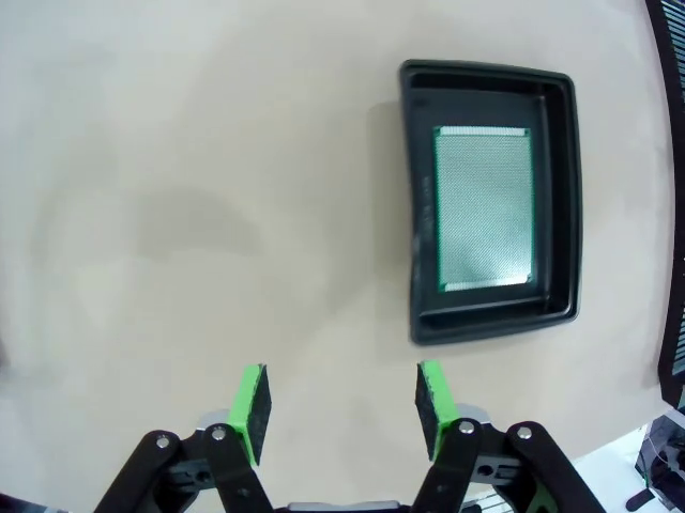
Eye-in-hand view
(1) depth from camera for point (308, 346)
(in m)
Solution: About 0.283 meters.
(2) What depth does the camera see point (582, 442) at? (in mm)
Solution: About 327 millimeters.
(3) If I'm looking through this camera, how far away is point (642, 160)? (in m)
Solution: About 0.273 meters.
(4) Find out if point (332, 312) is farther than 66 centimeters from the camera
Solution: No.
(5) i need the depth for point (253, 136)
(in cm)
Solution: About 25.1 centimeters.
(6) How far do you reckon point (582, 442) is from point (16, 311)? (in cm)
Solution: About 58.1 centimeters.
